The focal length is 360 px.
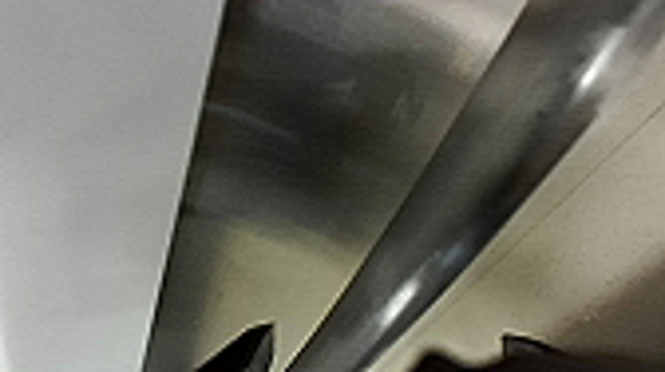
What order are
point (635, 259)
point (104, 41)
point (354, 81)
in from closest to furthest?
point (104, 41)
point (354, 81)
point (635, 259)

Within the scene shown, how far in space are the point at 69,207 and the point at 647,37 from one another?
0.20m

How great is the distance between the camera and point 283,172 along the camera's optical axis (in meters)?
0.17

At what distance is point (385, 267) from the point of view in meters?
0.16

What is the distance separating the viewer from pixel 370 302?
0.17 metres

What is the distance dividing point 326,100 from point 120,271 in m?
0.12

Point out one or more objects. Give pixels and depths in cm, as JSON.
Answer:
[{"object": "white panel", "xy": [89, 180], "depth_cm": 12.7}, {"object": "shiny metal bar handle", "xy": [476, 207], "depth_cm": 13.2}]

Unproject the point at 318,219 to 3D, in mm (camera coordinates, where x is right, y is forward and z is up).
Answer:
(-7, 201, -19)

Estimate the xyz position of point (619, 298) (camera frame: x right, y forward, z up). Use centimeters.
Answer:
(57.0, 70.7, -22.5)

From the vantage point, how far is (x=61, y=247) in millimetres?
147

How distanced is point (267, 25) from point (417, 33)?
54 mm

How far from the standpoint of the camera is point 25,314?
0.565 ft

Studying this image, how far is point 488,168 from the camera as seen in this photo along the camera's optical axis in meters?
0.13

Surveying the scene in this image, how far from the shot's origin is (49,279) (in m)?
0.16

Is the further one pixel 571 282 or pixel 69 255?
pixel 571 282

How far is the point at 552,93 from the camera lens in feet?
0.36

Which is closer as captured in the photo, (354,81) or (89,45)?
(89,45)

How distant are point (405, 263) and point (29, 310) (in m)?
0.18
